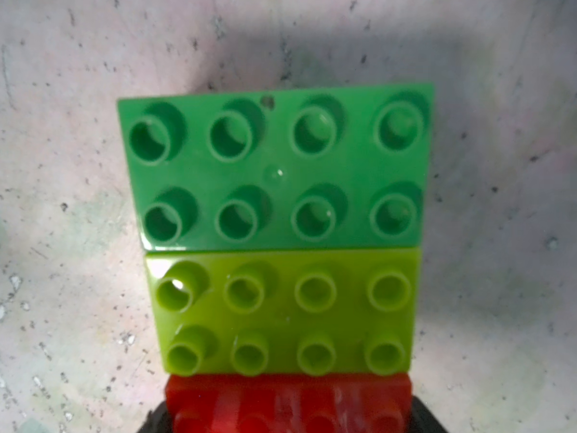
(1) How far away from the viewer does the spot at pixel [292, 363] sit in inches? Round it. Number only.
Solution: 3
(2) What's the range from the camera to the spot at pixel [482, 315] in inches? Round it. Number only.
Solution: 5
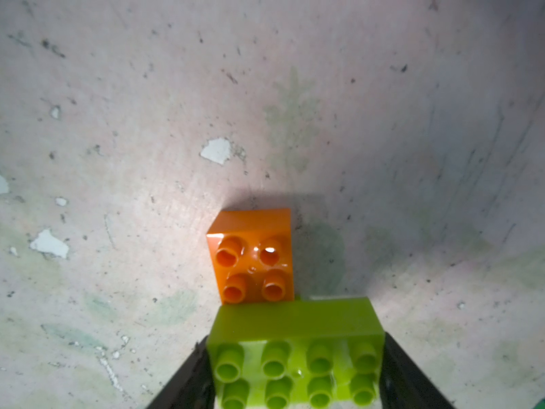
(3) How far away from the viewer does the spot at pixel [175, 93] sit in inches? Round it. Number only.
Solution: 4
(4) What's the range from the camera to the spot at pixel [270, 266] in inches? Round it. Number only.
Solution: 3
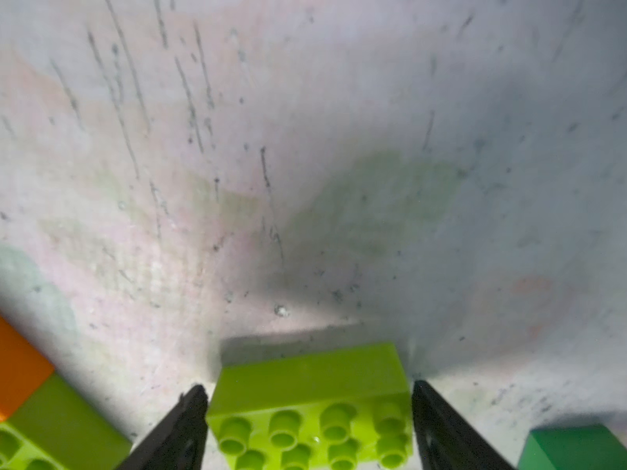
(5) How far away from the viewer does the spot at pixel [544, 162] sit in inches? Round it. Number only.
Solution: 3
(6) What's the range from the camera to the spot at pixel [601, 213] in inches? Round it. Number only.
Solution: 3
